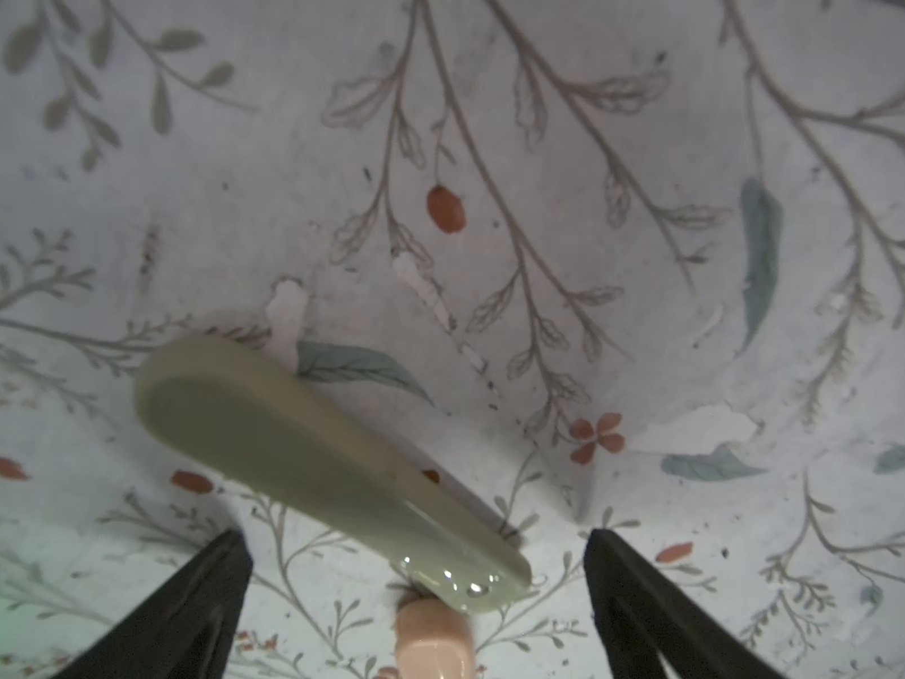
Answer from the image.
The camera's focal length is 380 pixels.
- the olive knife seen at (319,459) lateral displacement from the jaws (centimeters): 2.1 left
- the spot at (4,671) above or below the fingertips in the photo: below
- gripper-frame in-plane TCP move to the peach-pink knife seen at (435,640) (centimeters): 0.3 right, 2.6 down
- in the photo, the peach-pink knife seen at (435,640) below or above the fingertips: below
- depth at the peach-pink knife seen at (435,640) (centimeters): 10.2
